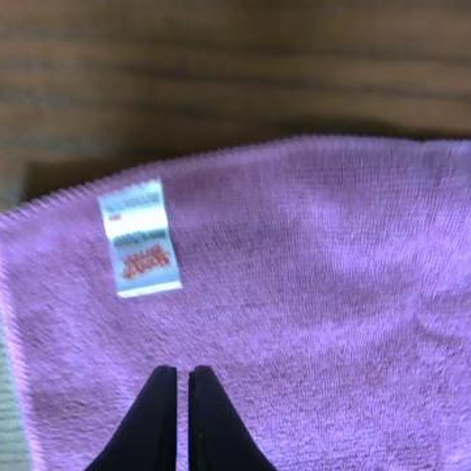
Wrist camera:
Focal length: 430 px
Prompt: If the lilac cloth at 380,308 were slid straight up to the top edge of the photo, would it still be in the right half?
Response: yes

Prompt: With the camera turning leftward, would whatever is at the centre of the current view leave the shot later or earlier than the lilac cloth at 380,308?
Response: later

